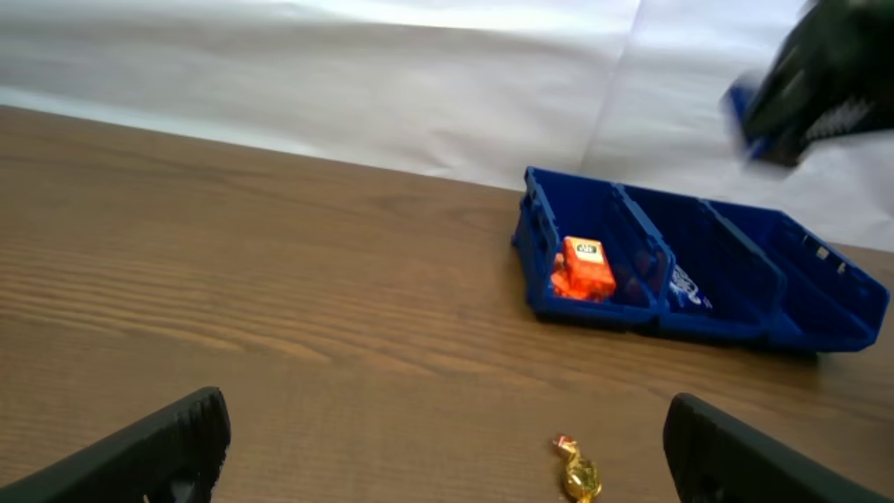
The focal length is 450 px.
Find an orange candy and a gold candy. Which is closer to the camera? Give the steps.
Orange candy: at (581, 277), depth: about 38.8 cm
Gold candy: at (581, 482), depth: about 25.9 cm
Compare the depths: 25.9 < 38.8
Answer: gold candy
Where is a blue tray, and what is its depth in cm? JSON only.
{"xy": [796, 299], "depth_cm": 45.4}
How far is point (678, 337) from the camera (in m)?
0.408
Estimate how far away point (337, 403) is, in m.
0.291
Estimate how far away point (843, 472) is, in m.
0.312
